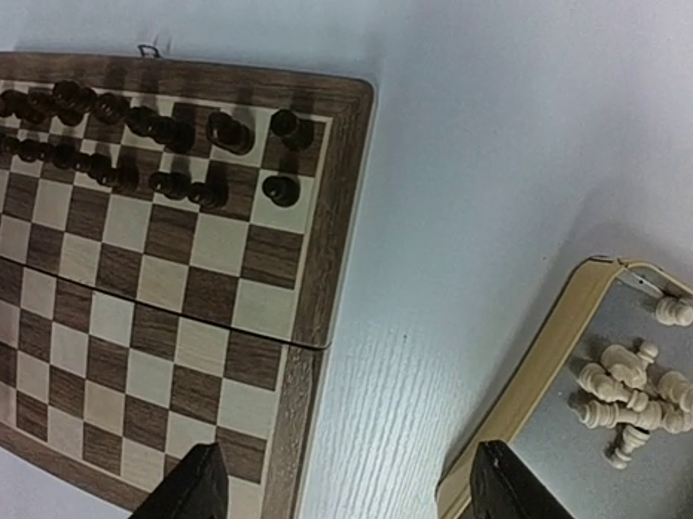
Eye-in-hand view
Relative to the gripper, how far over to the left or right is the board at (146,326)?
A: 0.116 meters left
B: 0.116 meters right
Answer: A
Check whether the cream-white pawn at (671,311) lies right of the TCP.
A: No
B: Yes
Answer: B
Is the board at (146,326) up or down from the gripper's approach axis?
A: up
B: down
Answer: B
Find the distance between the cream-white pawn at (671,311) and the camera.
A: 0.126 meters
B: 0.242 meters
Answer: B
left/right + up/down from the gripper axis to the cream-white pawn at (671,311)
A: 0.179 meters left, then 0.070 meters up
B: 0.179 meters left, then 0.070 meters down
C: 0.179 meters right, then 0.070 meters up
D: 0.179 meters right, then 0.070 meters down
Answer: D
